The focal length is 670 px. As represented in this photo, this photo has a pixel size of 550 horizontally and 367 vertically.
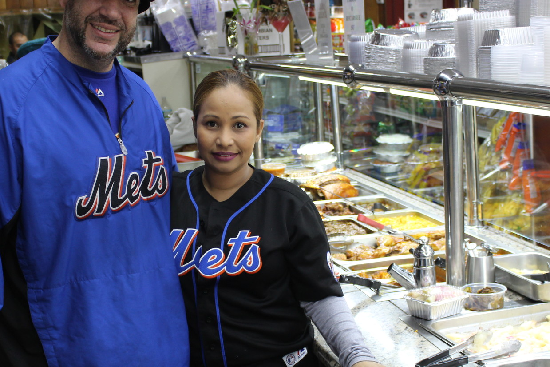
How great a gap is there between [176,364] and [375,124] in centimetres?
272

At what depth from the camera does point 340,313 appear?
1750 millimetres

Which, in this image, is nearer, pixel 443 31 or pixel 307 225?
pixel 307 225

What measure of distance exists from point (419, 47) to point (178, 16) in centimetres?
327

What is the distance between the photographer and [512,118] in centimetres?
374

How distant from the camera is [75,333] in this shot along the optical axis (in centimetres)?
153

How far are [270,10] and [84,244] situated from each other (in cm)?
288

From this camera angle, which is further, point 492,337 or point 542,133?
point 542,133

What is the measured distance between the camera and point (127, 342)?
158 cm

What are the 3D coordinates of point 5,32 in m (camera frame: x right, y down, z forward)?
(-4.19, -2.35, 10.29)

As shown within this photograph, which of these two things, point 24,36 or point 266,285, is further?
point 24,36

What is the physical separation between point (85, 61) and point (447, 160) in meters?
1.11

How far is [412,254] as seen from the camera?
243 cm

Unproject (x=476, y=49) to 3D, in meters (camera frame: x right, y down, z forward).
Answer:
(0.60, -0.40, 2.04)

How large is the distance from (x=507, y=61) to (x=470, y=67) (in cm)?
22

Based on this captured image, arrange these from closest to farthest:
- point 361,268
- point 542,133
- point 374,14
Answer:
point 361,268, point 542,133, point 374,14

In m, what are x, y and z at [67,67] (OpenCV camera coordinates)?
(-0.50, -0.28, 1.62)

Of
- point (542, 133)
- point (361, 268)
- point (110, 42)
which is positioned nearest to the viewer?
point (110, 42)

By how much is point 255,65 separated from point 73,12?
184 centimetres

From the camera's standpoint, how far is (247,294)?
1736 mm

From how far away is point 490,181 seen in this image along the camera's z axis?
3.71 metres

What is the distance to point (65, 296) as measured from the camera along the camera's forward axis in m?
1.54

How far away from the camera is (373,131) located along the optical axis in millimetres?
4121
